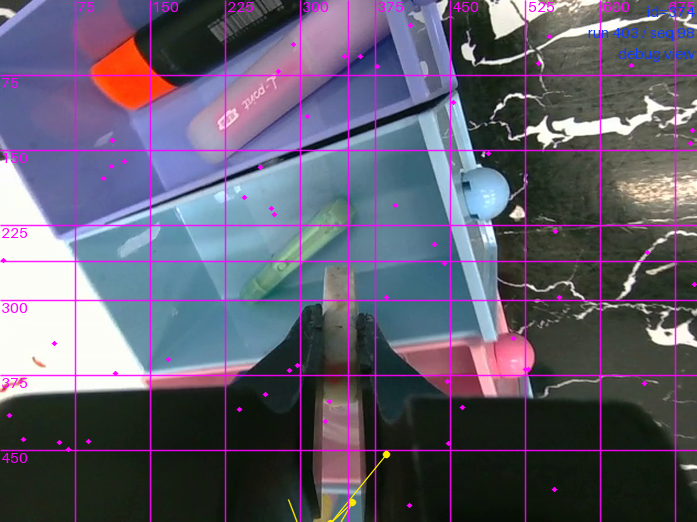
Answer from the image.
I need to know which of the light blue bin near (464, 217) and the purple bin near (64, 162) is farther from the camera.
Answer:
purple bin
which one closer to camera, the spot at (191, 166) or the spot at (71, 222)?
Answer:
spot at (71, 222)
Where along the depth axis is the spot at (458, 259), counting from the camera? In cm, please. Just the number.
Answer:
19.8
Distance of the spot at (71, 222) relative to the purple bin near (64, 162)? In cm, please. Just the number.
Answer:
2.7
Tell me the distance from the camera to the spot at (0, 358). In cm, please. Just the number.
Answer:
24.0
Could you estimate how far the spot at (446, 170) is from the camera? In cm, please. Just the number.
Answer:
11.8
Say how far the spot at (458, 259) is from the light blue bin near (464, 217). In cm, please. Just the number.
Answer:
7.3
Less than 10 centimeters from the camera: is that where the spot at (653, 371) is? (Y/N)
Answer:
N.
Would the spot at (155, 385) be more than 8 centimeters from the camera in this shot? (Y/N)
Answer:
Y.
